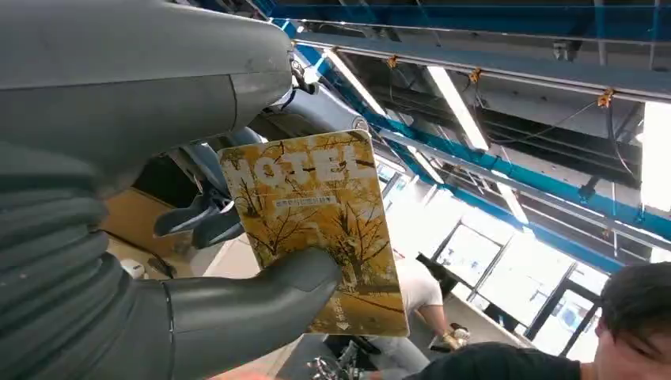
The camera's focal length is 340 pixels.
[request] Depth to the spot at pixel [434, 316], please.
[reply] Approximately 195.5 cm.
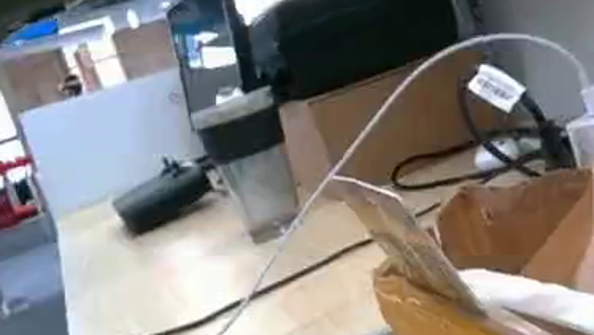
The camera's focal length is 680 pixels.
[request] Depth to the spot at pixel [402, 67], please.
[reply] Approximately 75.5 cm.
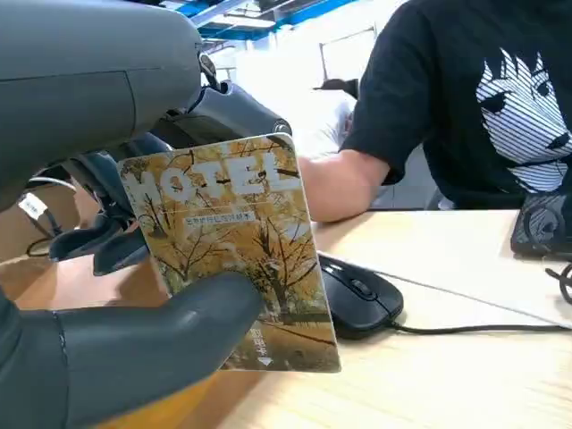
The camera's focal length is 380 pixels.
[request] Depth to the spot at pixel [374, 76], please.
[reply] Approximately 56.8 cm.
